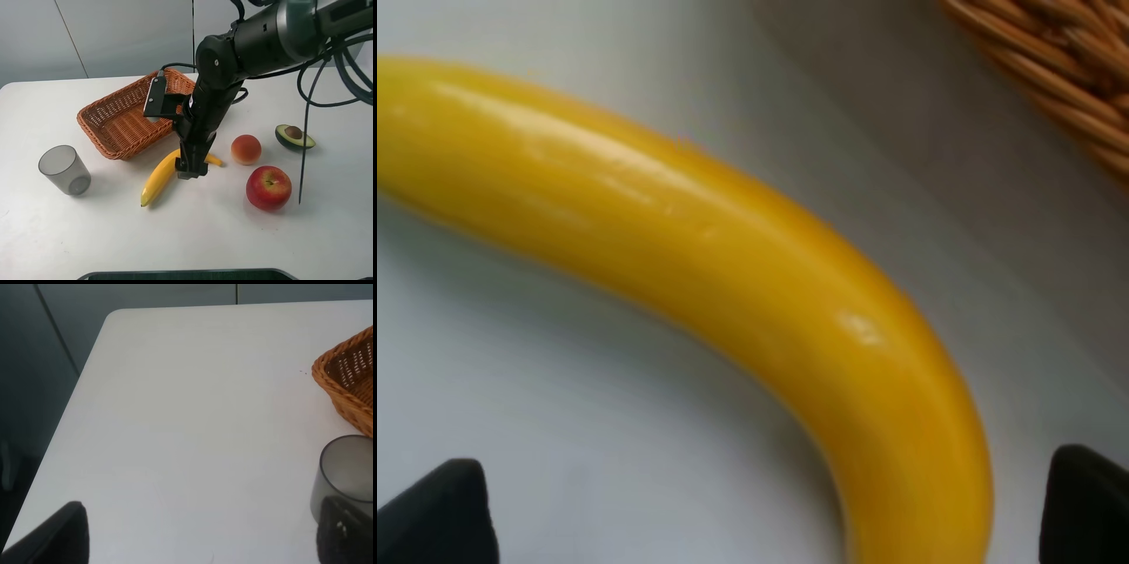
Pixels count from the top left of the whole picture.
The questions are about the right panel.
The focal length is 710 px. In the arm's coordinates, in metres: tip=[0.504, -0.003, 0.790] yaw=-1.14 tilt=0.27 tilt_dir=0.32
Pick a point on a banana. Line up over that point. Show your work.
Banana: at (729, 269)
Where the gripper would land: (752, 380)
Error right in the image: about -0.006 m
Error up in the image: about 0.027 m
Image right, in the arm's axes = (cos(yaw), sin(yaw)) = (cos(-1.14), sin(-1.14)) = (0.418, -0.909)
Image up, in the arm's axes = (-sin(yaw), cos(yaw)) = (0.909, 0.418)
Move = error right * image right + error up * image up = -0.006 * (0.418, -0.909) + 0.027 * (0.909, 0.418) = (0.022, 0.017) m
New position = tip + move = (0.504, -0.003) + (0.022, 0.017) = (0.526, 0.014) m
Distance to move = sqrt(0.022^2 + 0.017^2) = 0.028 m
Lined up to begin with (within 0.02 m)? 0.028 >= 0.02, so no
